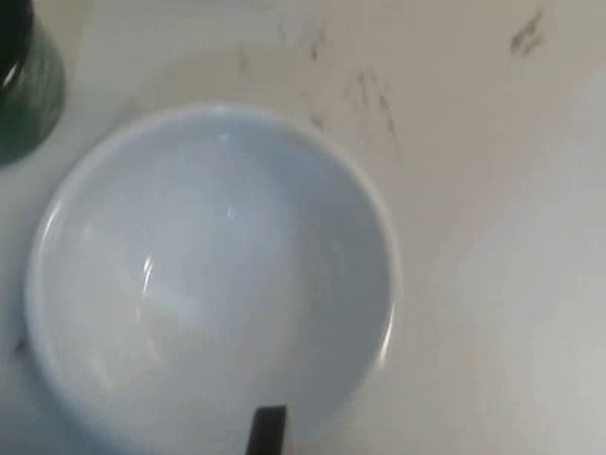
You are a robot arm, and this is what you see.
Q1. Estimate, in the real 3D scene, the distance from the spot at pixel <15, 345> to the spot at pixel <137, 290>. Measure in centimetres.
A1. 6.5 centimetres

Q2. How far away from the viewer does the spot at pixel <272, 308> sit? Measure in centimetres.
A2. 40.7 centimetres

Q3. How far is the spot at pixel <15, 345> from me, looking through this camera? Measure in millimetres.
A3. 406 millimetres

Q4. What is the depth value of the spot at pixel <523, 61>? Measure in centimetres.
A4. 43.7 centimetres

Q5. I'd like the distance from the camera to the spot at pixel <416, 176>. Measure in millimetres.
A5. 425 millimetres

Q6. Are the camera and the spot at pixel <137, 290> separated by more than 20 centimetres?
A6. yep

